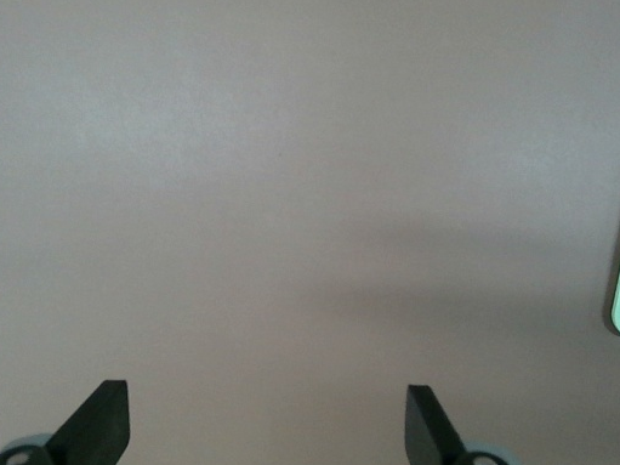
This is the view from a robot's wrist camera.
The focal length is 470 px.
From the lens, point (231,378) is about 61.8 centimeters away.
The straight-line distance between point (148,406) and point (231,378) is 11.9 centimeters.
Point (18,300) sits 60.1 centimeters from the camera.
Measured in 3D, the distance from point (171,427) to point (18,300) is 26.3 centimeters.
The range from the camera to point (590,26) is 57.5 centimeters.
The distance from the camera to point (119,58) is 56.8 centimeters.
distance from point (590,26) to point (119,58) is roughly 57.5 centimeters
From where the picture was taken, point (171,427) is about 62.5 centimeters away.
